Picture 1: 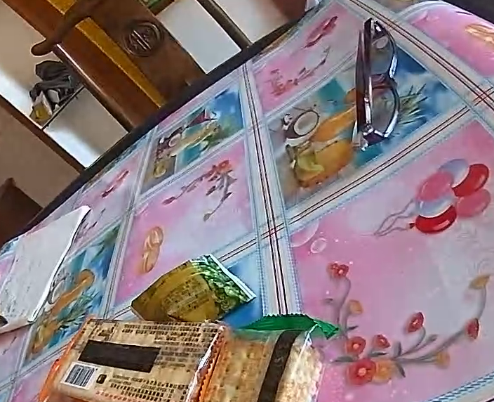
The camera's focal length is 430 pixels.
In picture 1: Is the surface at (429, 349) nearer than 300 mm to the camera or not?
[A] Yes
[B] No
[A] Yes
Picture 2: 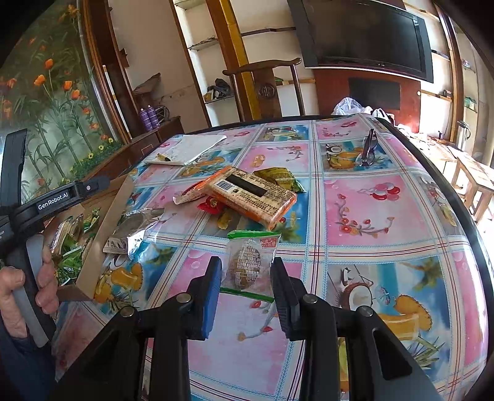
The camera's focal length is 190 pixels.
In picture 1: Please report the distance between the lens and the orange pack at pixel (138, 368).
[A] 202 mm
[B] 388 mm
[A] 202 mm
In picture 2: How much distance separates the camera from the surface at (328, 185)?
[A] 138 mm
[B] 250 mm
[B] 250 mm
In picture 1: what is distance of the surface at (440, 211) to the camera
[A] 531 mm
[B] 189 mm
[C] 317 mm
[B] 189 mm
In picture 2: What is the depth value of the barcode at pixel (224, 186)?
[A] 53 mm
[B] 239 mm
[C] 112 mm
[B] 239 mm
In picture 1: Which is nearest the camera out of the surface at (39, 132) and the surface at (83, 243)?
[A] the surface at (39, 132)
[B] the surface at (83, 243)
[B] the surface at (83, 243)
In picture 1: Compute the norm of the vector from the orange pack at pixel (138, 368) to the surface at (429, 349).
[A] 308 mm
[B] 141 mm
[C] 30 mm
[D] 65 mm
[B] 141 mm
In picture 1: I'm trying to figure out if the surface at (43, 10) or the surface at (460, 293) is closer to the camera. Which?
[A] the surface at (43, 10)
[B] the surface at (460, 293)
[B] the surface at (460, 293)
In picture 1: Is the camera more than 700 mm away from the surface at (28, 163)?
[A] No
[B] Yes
[B] Yes
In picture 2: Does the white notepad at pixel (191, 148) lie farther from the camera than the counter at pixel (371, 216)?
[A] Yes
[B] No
[A] Yes
